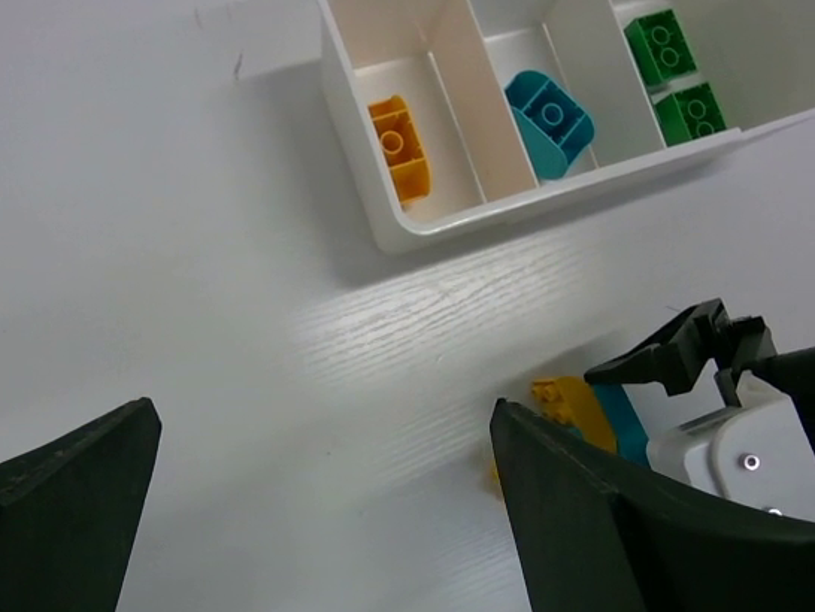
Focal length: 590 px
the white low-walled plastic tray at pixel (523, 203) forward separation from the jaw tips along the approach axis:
15.5 cm.
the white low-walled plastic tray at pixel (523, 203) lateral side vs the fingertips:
Right.
